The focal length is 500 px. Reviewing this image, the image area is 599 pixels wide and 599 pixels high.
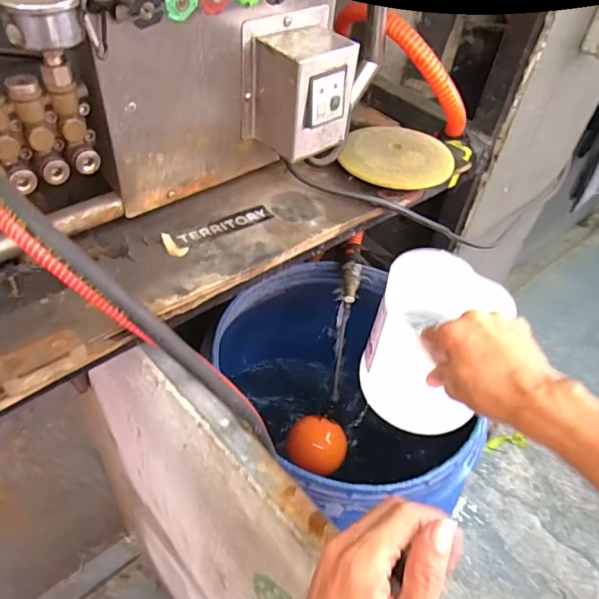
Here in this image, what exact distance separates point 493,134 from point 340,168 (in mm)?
265

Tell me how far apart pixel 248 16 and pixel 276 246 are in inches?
8.08

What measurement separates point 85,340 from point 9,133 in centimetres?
16.3

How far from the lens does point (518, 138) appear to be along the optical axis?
0.733 m

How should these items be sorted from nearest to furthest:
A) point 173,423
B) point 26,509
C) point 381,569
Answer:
1. point 381,569
2. point 173,423
3. point 26,509

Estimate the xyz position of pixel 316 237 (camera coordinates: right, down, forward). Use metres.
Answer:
(0.017, -0.063, 0.508)

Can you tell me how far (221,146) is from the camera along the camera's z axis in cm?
50.9

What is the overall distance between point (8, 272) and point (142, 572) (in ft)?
3.887

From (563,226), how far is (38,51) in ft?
8.616

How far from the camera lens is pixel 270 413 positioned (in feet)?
3.413

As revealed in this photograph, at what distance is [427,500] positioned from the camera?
0.628 metres

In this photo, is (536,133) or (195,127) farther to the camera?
(536,133)

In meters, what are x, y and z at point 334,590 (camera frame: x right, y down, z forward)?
(0.020, 0.162, 0.276)

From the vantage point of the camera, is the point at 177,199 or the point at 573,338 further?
the point at 573,338

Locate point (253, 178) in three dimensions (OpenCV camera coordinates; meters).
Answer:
(-0.053, -0.139, 0.569)

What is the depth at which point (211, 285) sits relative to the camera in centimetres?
43.9

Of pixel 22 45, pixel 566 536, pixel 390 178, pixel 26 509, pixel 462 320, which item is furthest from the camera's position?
pixel 566 536

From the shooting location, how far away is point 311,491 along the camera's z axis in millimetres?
591

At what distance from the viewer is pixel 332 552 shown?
294 mm

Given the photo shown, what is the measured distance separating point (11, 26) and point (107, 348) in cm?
23.3

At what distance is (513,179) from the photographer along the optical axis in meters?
0.821

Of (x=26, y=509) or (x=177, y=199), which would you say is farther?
(x=26, y=509)

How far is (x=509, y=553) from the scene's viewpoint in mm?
1548
